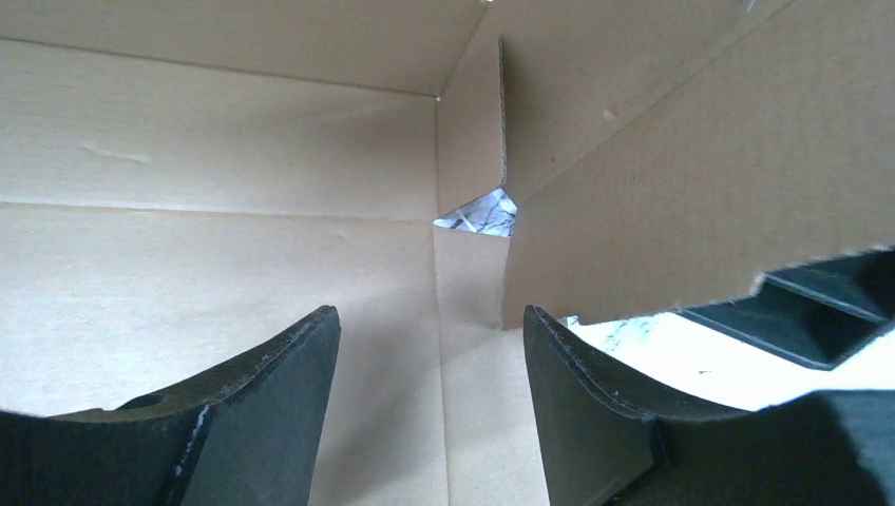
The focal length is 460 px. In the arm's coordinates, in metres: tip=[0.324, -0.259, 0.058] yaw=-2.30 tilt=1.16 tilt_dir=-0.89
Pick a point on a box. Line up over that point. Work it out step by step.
Box: pixel (247, 141)
Spot straight below the gripper: (396, 330)
Offset right in the image ~ -0.064 m
Offset up in the image ~ 0.073 m
Image right, in the arm's axes = (cos(yaw), sin(yaw)) = (cos(-2.30), sin(-2.30)) = (-0.666, -0.746)
Image up, in the arm's axes = (-sin(yaw), cos(yaw)) = (0.746, -0.666)
Move = offset right * image right + offset up * image up = -0.064 * (-0.666, -0.746) + 0.073 * (0.746, -0.666) = (0.097, -0.001) m
Target = tip + move = (0.324, -0.259) + (0.097, -0.001) = (0.421, -0.260) m
Distance to move = sqrt(0.097**2 + (-0.001)**2) = 0.097 m
Lined up already (within 0.02 m)? 0.097 >= 0.02, so no
